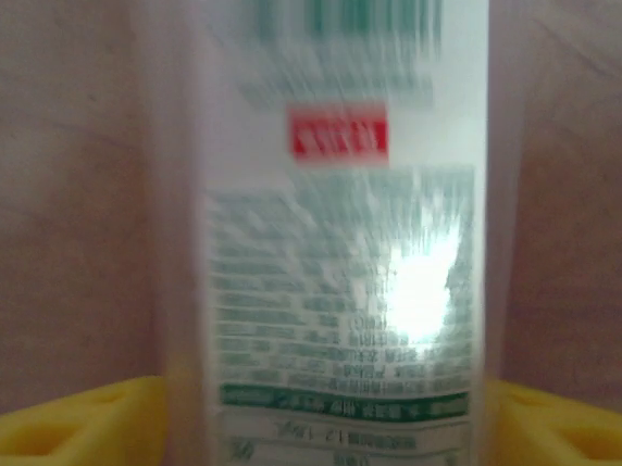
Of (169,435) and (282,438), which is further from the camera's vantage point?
(169,435)

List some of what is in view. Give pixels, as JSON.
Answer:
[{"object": "clear bottle", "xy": [322, 250]}]

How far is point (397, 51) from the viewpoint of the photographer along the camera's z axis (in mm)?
67

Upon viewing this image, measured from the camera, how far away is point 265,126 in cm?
6.9

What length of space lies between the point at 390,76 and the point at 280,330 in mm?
45

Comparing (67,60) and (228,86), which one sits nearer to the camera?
(228,86)

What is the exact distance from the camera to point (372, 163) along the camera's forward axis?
0.225 feet

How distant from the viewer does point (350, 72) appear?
6.7 centimetres

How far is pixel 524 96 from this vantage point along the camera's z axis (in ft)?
0.388

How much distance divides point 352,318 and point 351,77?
0.126ft

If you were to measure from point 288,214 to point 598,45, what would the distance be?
0.311 ft

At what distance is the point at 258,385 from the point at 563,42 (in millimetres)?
113

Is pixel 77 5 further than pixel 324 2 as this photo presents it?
Yes

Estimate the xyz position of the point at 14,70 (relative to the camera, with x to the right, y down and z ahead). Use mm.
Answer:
(-83, -46, 119)

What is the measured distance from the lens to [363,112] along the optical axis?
2.67 inches

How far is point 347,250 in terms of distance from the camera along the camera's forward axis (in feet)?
0.226

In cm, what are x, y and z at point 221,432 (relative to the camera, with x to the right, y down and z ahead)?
(-1.6, 3.5, 7.3)

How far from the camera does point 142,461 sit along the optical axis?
81mm
